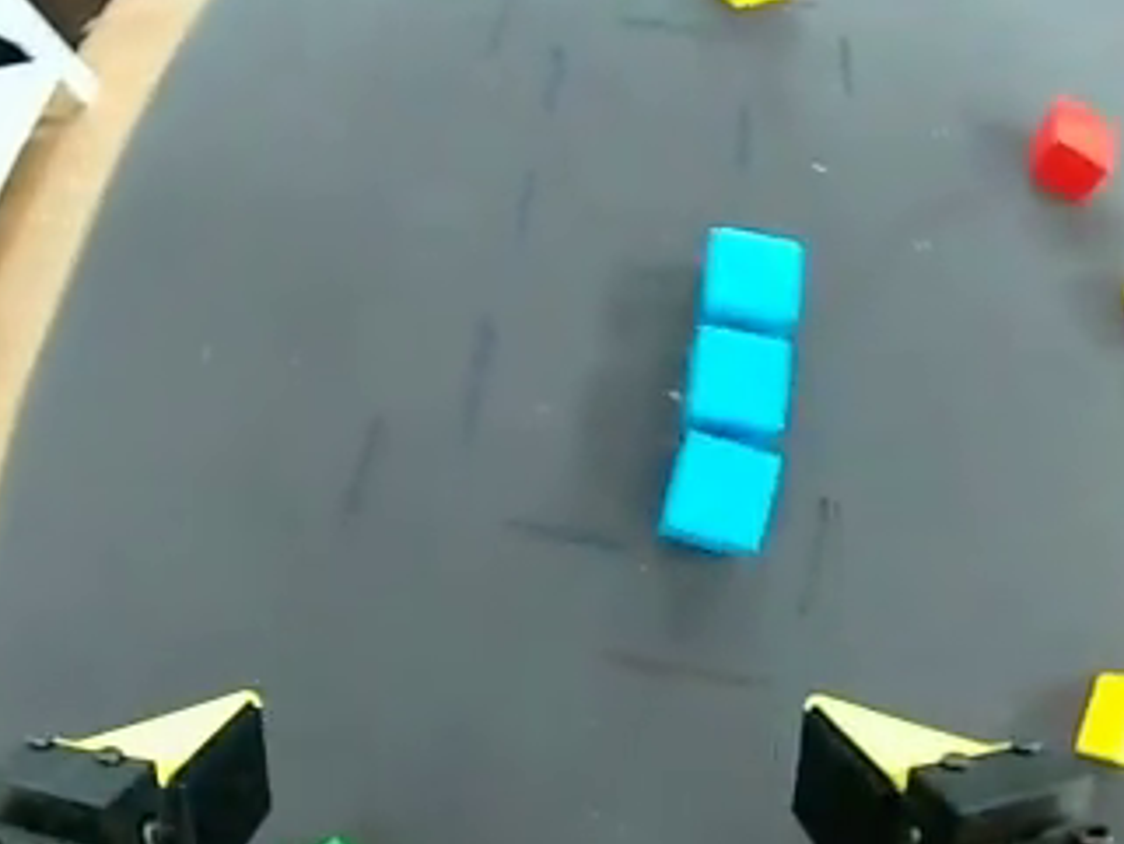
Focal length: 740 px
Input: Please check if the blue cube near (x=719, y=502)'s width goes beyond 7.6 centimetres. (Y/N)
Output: N.
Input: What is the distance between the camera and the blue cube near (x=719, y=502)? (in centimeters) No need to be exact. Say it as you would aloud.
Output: Twenty-two centimetres.
